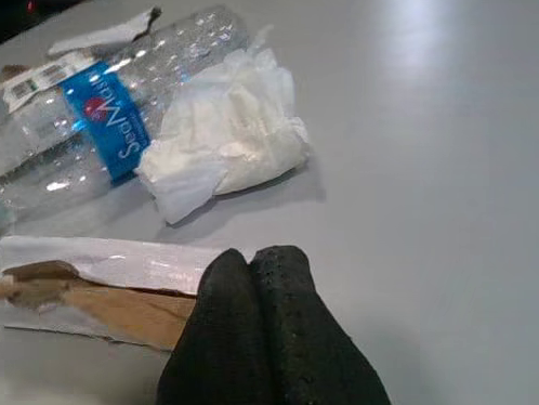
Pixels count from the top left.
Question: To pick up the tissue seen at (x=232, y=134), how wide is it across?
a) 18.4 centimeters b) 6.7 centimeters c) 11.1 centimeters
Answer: b

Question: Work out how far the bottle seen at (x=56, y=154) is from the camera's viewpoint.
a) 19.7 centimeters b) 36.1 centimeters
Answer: a

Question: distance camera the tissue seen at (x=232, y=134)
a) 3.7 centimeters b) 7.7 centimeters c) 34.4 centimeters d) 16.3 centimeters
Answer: d

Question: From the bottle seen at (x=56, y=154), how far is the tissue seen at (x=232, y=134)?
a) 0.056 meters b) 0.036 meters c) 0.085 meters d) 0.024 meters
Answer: c

